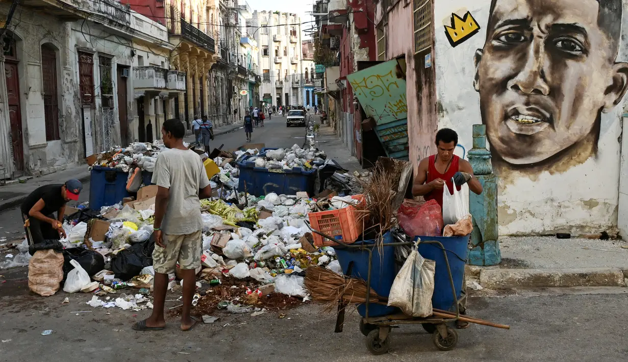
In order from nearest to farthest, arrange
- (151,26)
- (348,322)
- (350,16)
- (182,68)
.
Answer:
(348,322) < (350,16) < (151,26) < (182,68)

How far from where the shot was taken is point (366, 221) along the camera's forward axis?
4367mm

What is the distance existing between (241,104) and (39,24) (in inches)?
2033

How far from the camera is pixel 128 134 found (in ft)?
86.1

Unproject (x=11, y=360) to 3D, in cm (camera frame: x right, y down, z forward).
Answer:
(-220, 131, 439)

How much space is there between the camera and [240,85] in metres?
67.6

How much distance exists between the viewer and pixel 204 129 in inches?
893

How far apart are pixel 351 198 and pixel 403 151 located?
659cm

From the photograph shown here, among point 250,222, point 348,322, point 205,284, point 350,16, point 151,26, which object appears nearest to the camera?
point 348,322

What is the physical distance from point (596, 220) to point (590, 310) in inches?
103

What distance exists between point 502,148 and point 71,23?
1642 centimetres

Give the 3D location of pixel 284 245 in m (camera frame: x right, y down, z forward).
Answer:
(-0.37, 0.80, 7.49)

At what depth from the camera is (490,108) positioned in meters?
7.48

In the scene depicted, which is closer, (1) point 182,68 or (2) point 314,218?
(2) point 314,218

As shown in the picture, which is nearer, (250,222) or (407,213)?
(407,213)

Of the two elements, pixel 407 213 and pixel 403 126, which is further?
pixel 403 126

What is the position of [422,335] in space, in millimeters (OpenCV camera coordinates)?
(839, 1196, 4652)

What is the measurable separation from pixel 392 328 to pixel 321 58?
33.9 m

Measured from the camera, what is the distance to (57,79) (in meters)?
18.7

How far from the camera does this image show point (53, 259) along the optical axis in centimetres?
617

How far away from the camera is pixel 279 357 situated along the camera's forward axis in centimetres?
441

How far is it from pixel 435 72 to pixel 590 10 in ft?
6.41

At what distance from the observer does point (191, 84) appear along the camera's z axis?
4100 cm
